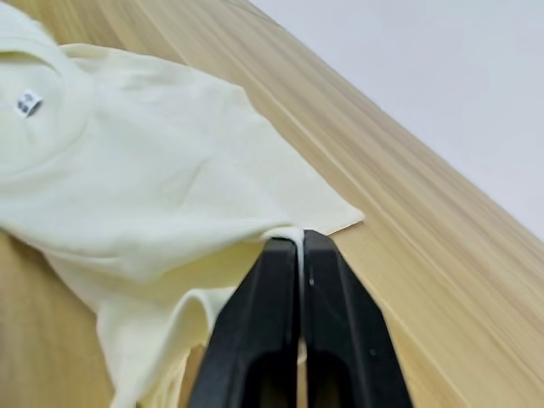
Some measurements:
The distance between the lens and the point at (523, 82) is 39.3 centimeters.
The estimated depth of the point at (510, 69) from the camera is 39.9 centimeters.
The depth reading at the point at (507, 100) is 41.4 centimeters.
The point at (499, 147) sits 43.7 centimeters from the camera.
